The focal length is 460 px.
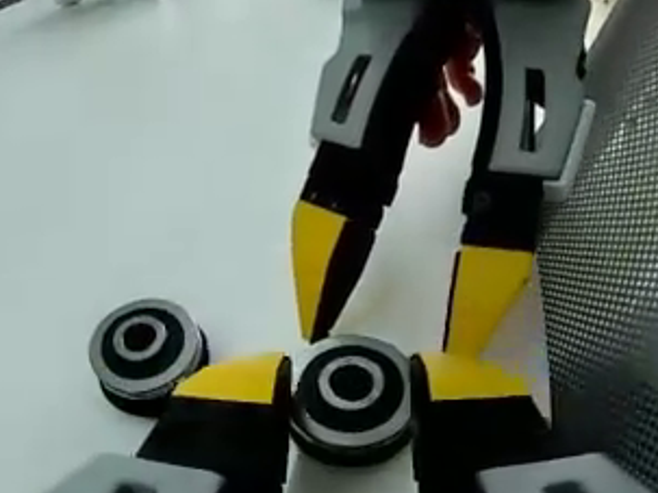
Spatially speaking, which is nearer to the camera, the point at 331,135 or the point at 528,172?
the point at 528,172

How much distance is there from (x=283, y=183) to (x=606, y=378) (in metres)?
0.190

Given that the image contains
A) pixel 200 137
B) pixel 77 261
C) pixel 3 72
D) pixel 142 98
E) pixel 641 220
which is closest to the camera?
pixel 641 220

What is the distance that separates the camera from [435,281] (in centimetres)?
19.2

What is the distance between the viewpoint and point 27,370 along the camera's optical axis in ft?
0.518

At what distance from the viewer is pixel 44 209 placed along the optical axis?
0.238 metres

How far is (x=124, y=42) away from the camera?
19.03 inches

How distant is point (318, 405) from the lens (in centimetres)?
13.6

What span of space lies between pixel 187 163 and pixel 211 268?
3.70 inches

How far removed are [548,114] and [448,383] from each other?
0.083 metres

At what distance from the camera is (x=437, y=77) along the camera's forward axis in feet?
0.544

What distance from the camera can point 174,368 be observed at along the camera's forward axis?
144 millimetres

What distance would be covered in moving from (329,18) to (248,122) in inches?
10.91

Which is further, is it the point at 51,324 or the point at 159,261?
the point at 159,261

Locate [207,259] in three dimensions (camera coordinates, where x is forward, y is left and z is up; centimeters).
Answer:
(20.8, 5.6, -0.7)

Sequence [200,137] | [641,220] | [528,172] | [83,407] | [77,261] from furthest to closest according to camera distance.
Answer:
[200,137] → [77,261] → [641,220] → [83,407] → [528,172]

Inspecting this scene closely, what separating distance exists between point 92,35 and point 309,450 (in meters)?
0.610

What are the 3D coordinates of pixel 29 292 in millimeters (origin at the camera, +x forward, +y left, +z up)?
(190, 146, -30)

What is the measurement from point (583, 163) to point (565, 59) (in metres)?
0.117

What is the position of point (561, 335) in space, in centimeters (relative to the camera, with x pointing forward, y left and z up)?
(20.1, -11.0, -4.8)

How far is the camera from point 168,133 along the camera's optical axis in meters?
0.300

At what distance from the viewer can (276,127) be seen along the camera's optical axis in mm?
300

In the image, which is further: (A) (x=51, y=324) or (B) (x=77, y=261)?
(B) (x=77, y=261)
